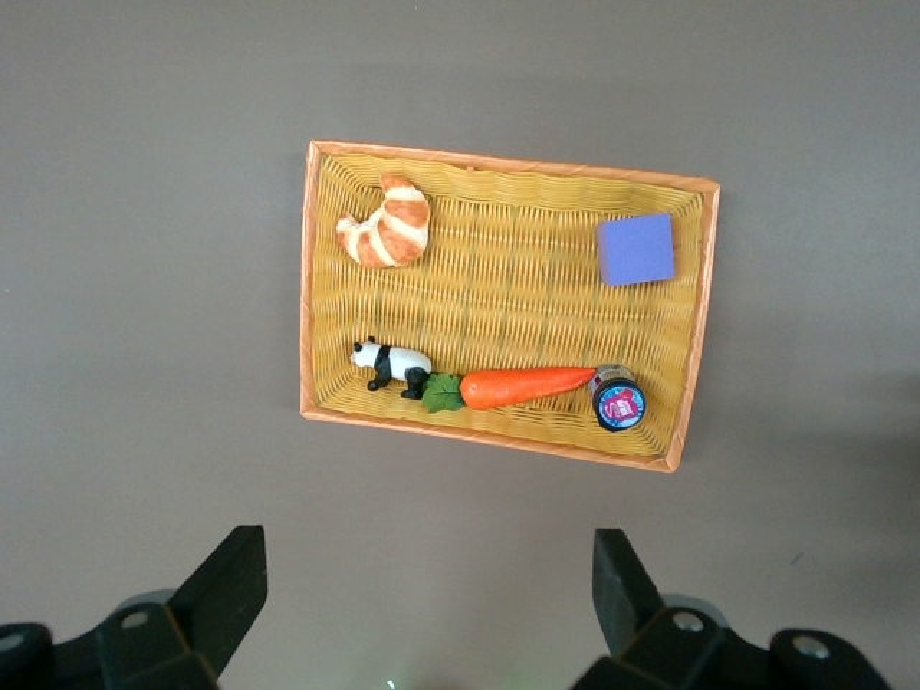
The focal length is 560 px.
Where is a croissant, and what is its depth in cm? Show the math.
Pixel: (391, 237)
Opposite edges: (357, 260), (421, 194)
Apparent size = √((421 − 357)² + (260 − 194)²) = 92 px
Actual size ≈ 9.4 cm
Distance = focal length × actual size ÷ apparent size = 560 × 9.4 ÷ 92 = 57.2 cm
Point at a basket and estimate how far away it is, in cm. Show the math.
Pixel: (506, 293)
Opposite edges: (302, 282), (704, 326)
Apparent size = √((704 − 302)² + (326 − 282)²) = 404 px
Actual size ≈ 39.8 cm
Distance = focal length × actual size ÷ apparent size = 560 × 39.8 ÷ 404 = 55.2 cm
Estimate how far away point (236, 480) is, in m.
0.683
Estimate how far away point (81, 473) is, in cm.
70.8
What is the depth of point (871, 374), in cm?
57.7
